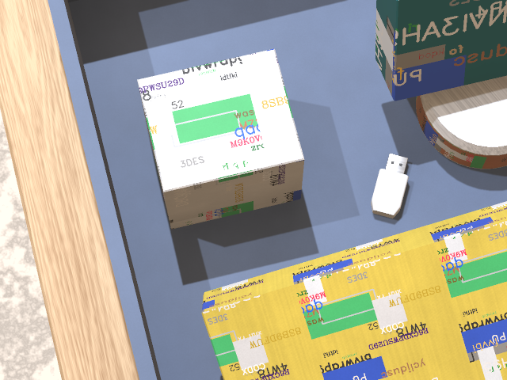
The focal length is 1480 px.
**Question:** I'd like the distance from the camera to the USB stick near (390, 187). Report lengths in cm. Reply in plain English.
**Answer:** It's 91.9 centimeters away.

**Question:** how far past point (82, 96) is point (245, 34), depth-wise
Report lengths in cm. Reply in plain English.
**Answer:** About 13.8 centimeters.

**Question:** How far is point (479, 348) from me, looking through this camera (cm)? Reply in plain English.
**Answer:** Roughly 80.5 centimeters.

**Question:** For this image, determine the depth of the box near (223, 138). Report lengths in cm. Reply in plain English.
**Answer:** That's 85.6 centimeters.

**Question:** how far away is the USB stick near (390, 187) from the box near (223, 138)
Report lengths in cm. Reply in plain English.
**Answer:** Around 12.4 centimeters.

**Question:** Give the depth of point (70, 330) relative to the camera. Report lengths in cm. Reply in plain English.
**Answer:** Point (70, 330) sits about 90.6 centimeters away.

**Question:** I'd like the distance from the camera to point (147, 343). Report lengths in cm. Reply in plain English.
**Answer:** It's 78.1 centimeters away.

